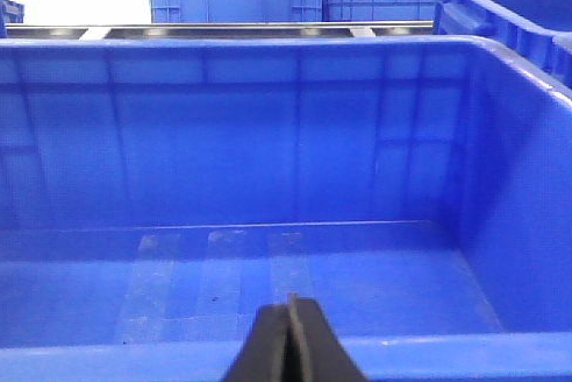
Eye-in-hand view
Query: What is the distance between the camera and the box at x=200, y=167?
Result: 0.427 m
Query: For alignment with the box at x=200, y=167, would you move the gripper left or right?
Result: Left
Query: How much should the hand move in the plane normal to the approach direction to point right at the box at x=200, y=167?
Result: 0.060 m left, 0.063 m down
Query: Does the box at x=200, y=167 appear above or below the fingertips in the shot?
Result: Above
